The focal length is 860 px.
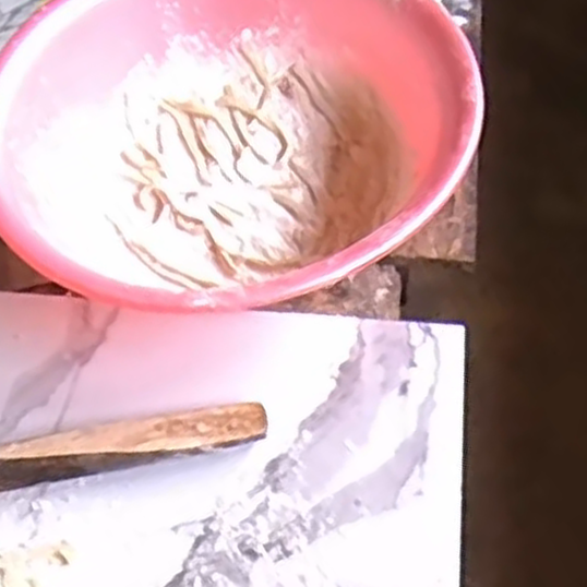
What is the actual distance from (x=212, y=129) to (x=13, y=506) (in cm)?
39.6

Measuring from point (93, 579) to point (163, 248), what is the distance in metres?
0.291

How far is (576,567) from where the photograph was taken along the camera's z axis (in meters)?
1.429

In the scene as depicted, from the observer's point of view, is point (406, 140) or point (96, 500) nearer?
point (96, 500)

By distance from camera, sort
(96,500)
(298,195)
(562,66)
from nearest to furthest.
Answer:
(96,500) → (298,195) → (562,66)

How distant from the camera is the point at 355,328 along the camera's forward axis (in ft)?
2.329

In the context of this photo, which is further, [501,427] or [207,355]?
[501,427]

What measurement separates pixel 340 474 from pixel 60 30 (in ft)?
1.549

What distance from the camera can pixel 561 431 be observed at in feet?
5.035

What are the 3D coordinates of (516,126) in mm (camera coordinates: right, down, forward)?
(510, -383, 2008)

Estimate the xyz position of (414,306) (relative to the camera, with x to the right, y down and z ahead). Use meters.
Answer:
(0.230, 0.024, 1.662)

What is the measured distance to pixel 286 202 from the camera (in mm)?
787

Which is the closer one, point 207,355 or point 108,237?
point 207,355

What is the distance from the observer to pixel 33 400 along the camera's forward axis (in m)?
0.691

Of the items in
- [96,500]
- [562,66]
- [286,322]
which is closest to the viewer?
[96,500]

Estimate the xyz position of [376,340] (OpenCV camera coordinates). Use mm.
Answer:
(67, 38, 702)

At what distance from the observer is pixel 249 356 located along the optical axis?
2.294 ft

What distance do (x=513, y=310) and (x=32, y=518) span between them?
1156 mm

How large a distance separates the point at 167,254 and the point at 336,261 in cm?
19.9

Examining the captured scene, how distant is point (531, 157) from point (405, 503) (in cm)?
151.1

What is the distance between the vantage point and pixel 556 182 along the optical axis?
1970 millimetres

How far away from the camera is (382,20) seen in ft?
2.627

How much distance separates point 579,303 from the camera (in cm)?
160.4
